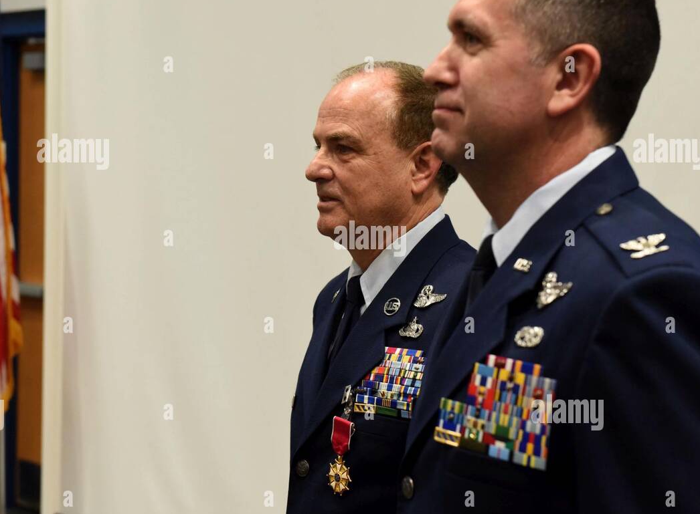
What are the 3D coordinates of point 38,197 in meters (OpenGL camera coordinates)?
(-1.44, 0.28, -4.47)

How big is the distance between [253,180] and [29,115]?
1989 mm

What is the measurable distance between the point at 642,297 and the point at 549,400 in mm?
150

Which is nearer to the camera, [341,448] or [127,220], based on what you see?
[341,448]

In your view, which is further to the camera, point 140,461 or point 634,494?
point 140,461

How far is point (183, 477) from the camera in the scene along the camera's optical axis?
3.22 m

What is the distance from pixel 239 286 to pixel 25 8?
6.58 feet

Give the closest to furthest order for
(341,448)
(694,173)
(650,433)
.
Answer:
(650,433)
(341,448)
(694,173)

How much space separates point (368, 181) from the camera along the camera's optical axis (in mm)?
1704

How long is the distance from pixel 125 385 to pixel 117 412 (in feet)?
0.41

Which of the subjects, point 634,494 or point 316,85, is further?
point 316,85

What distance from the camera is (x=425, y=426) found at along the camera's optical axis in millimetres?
1173

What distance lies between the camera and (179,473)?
323cm

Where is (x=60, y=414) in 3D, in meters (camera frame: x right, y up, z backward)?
(-1.13, -0.62, -3.78)

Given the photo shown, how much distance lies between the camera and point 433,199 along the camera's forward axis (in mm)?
1740

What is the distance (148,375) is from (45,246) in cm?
74

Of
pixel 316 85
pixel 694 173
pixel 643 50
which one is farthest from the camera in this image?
pixel 316 85

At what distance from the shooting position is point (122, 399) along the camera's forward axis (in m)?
3.48

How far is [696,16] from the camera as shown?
6.82 ft

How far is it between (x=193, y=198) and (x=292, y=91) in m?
0.56

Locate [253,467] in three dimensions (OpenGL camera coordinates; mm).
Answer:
(-301, -657, -2987)

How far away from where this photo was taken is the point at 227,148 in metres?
3.05

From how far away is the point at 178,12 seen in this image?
319 centimetres
